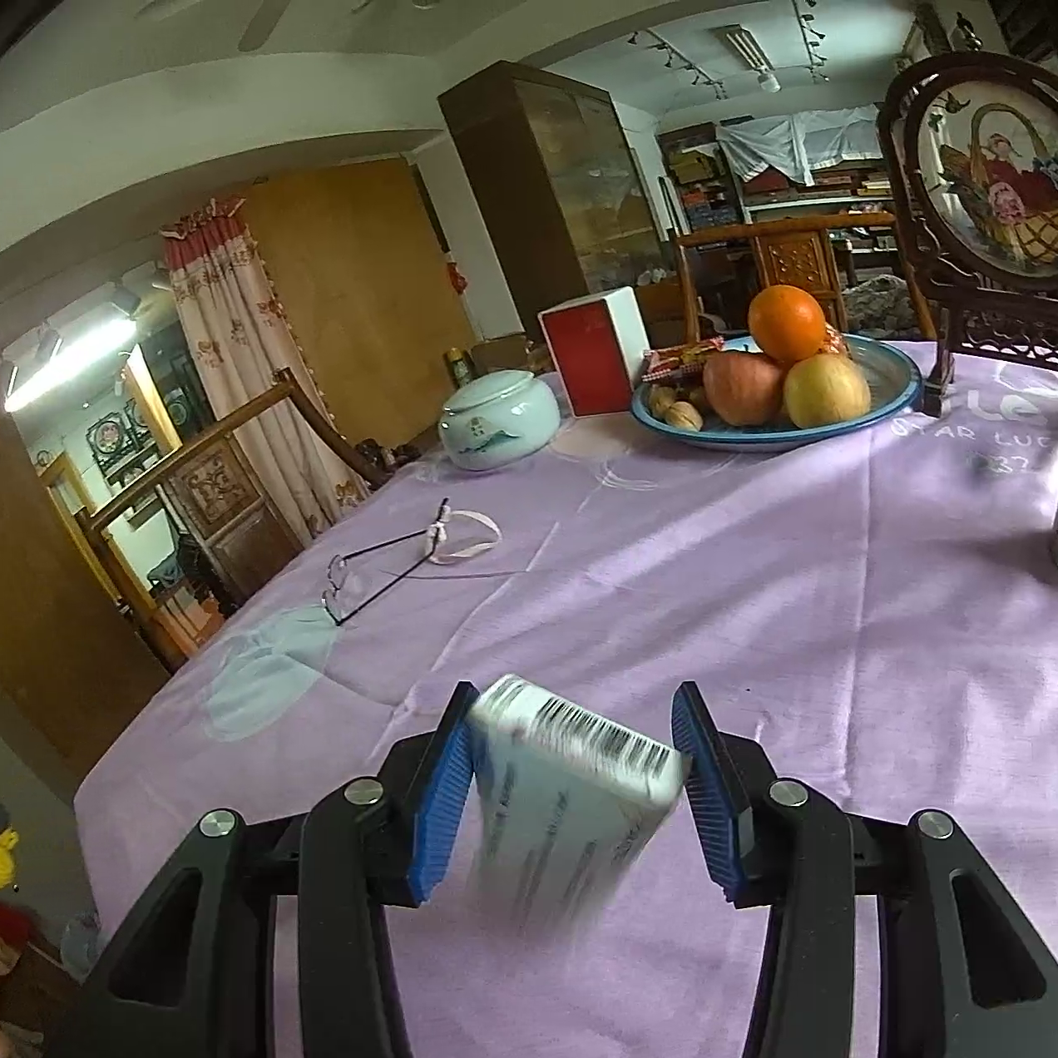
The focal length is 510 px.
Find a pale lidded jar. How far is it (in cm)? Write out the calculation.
Location: (498, 420)
Endpoints: (441, 442), (556, 395)
Size in the image = sqrt((556 - 441)^2 + (442 - 395)^2) = 124 px
True size: about 13.7 cm
Distance from the camera = focal length * true size / size in the image = 510 * 13.7 / 124 = 56.3 cm
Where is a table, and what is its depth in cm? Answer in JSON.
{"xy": [785, 582], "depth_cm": 27.6}
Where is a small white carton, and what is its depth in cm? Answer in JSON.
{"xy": [576, 799], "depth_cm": 10.1}
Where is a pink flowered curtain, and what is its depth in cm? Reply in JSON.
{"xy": [243, 333], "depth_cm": 143.2}
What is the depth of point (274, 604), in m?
0.450
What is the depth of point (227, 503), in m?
0.816
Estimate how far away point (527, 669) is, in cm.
28.3
